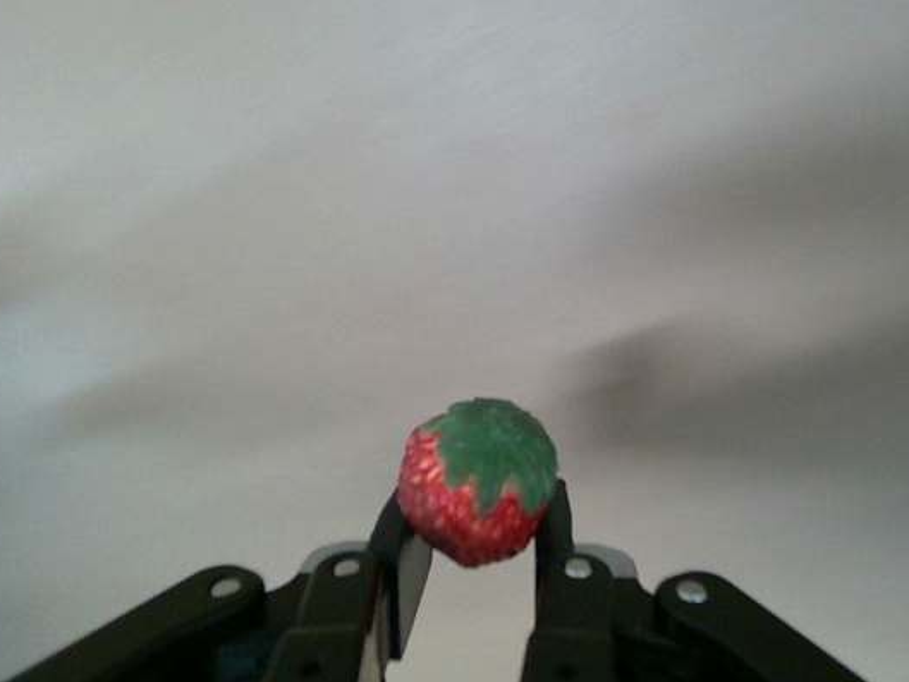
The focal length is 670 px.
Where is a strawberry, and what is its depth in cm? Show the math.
Location: (480, 462)
Opposite edges: (431, 545), (522, 409)
Span in pixels = √((522 − 431)² + (545 − 409)²) = 164 px
True span ≈ 3.2 cm
Distance from the camera = focal length × true span ÷ span in pixels = 670 × 3.2 ÷ 164 = 13.1 cm
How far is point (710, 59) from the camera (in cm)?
17.8
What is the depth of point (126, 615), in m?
0.104
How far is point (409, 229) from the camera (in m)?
0.214
